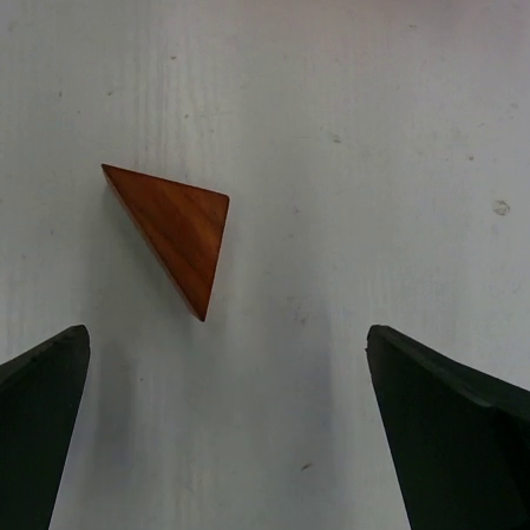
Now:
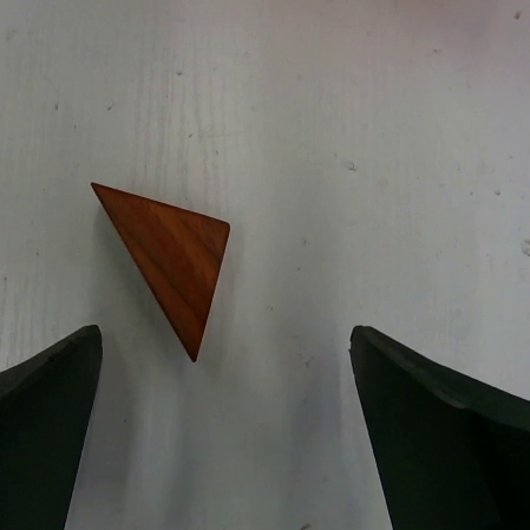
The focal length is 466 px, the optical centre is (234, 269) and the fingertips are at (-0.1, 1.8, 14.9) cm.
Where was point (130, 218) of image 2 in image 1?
[139, 196]
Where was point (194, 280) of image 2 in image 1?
[199, 248]
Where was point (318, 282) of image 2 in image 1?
[310, 247]
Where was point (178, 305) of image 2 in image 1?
[186, 271]
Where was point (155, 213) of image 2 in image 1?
[161, 189]
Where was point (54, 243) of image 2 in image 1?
[67, 223]
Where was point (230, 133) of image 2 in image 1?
[223, 112]
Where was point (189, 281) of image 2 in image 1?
[195, 249]
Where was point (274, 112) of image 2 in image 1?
[263, 91]
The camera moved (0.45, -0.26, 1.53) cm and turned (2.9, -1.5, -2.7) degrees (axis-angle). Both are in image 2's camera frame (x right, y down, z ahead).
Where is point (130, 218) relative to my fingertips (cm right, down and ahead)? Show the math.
Match in image 1: (139, 196)
Lens distortion: small
Corrected for the turn = (139, 196) rotated by (-2.9, 1.5, 2.7) degrees = (155, 216)
Shift in x = 155 - 130 = 25 px
Pixels from centre = 155 - 234 = -79 px
Depth = (focal length * move right - pixels from centre * move ahead) / shift = (466 * 0.45 - (-79) * 1.53) / 25 = (209.7 - (-120.87)) / 25 = 330.57 / 25 = 13.2 cm
Right of the camera = (x - centre x) * depth / focal length = (130 - 234) * 13.2 / 466 = -2.9 cm
Down from the camera = (y - centre y) * depth / focal length = (218 - 269) * 13.2 / 466 = -1.4 cm
From the fingertips = (right, down, depth) - fingertips = (-2.9, -1.4, 13.2) - (-0.1, 1.8, 14.9) = (-2.8, -3.2, -1.7) cm
Would the fingertips close on that exact spot? no
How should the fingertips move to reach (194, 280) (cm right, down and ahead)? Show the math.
Match in image 1: (199, 248)
Lens distortion: small
Corrected for the turn = (199, 248) rotated by (-2.9, 1.5, 2.7) degrees = (212, 270)
Shift in x = 212 - 194 = 18 px
Pixels from centre = 212 - 234 = -22 px
Depth = (focal length * move right - pixels from centre * move ahead) / shift = (466 * 0.45 - (-22) * 1.53) / 18 = (209.7 - (-33.66)) / 18 = 243.36 / 18 = 13.5 cm
Right of the camera = (x - centre x) * depth / focal length = (194 - 234) * 13.5 / 466 = -1.2 cm
Down from the camera = (y - centre y) * depth / focal length = (280 - 269) * 13.5 / 466 = 0.3 cm
From the fingertips = (right, down, depth) - fingertips = (-1.2, 0.3, 13.5) - (-0.1, 1.8, 14.9) = (-1.1, -1.5, -1.4) cm
Would the fingertips close on that exact spot? no
